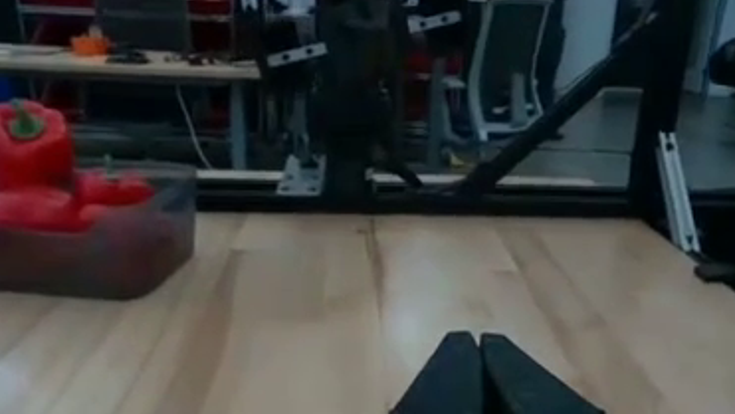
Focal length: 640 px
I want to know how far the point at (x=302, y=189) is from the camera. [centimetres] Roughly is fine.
roughly 77 cm

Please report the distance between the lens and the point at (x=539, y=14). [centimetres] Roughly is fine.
roughly 330 cm

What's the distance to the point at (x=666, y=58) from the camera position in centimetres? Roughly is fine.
roughly 71 cm

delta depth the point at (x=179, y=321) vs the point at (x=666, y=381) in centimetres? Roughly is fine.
roughly 8 cm

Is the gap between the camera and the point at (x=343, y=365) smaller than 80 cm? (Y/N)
Y

